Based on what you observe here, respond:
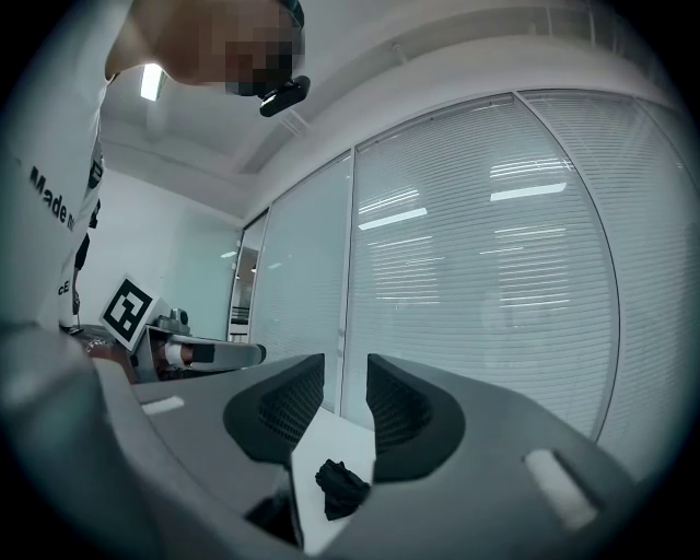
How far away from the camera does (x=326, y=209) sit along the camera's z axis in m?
1.107

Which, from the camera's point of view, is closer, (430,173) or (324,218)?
(430,173)

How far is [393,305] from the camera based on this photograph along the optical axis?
2.304 ft

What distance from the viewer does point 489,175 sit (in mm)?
529

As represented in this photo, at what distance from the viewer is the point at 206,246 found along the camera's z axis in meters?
1.986

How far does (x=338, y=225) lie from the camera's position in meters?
0.994

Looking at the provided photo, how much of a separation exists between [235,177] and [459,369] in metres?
3.727

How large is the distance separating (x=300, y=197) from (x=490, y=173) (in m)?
1.397

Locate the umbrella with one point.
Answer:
(340,488)

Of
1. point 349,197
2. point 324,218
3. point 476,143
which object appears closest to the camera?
point 476,143

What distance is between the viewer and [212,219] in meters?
2.060

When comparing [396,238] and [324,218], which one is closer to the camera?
[396,238]

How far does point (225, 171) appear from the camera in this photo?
2.210 m

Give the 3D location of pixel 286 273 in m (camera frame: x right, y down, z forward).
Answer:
(-0.503, -0.035, 1.248)

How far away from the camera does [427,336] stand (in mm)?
590

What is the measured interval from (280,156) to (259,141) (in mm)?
434

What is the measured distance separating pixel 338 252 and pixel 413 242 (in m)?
0.430

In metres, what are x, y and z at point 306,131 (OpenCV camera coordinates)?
(-0.550, -1.867, 1.659)
